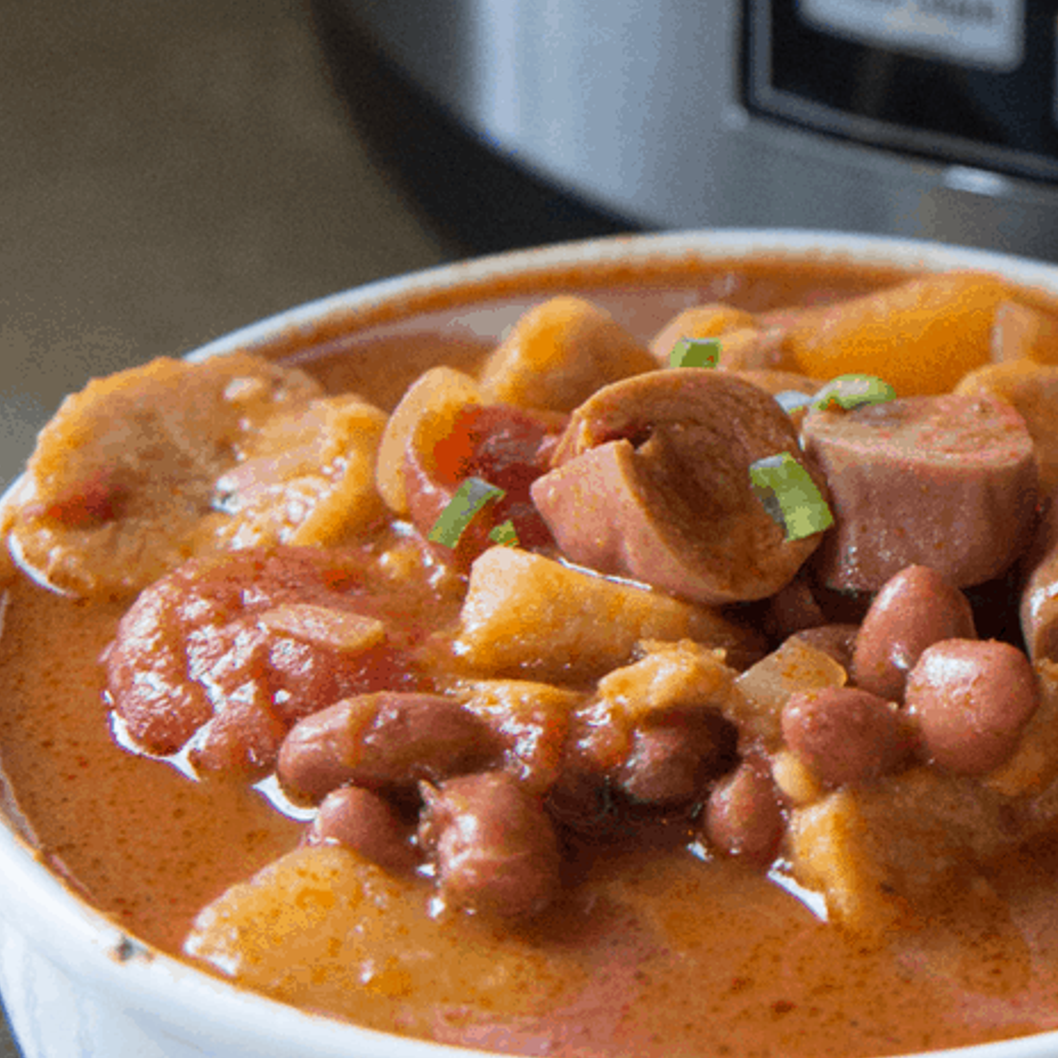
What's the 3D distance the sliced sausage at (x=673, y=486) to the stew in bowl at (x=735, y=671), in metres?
0.016 metres.
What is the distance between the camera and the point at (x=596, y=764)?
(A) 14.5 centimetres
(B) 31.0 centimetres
(B)
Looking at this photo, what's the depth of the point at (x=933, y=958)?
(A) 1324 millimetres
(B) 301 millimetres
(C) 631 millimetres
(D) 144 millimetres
(B)
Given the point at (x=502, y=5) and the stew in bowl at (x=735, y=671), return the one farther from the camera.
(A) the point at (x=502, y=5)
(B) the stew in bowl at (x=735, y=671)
(A)
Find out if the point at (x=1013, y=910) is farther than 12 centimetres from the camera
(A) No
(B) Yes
(B)
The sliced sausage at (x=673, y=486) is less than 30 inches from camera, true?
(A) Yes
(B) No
(A)
